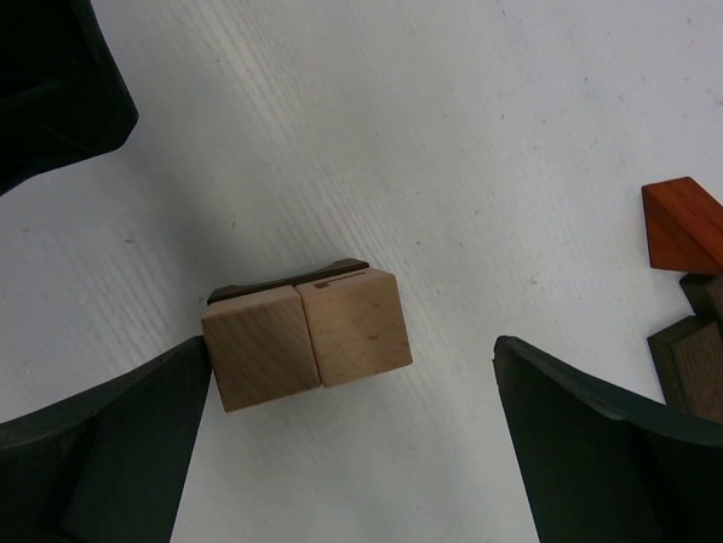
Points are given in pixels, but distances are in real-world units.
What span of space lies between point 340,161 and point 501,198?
0.07m

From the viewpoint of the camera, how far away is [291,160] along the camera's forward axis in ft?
0.62

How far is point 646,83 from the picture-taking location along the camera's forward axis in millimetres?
219

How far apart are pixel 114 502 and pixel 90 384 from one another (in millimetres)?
107

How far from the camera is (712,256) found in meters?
0.20

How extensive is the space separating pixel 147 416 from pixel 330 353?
5.5cm

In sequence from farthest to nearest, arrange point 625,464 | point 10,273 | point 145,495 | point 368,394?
point 368,394, point 10,273, point 145,495, point 625,464

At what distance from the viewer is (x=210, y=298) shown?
0.18 m

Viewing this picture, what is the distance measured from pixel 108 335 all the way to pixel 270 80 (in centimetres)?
11.5

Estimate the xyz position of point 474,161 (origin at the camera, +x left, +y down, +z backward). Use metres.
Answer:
(-0.048, -0.047, -0.204)

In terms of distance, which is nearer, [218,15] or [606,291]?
[218,15]

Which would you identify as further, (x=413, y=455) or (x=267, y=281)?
(x=413, y=455)

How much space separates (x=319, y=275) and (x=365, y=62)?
0.09m

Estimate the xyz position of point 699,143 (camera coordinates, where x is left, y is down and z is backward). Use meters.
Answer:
(-0.165, -0.062, -0.231)

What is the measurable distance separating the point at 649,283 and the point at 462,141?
123 mm

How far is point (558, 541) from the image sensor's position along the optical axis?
103 mm

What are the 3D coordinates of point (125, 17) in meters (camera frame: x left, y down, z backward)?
(0.086, -0.092, -0.172)

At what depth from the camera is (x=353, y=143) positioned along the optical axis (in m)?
0.19

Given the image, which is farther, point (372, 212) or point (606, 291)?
point (606, 291)

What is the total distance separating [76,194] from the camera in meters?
0.17

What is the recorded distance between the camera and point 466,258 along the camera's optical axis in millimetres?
209

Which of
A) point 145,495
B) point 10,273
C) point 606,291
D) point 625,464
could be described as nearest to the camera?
point 625,464

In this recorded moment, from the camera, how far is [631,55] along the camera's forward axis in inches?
8.50
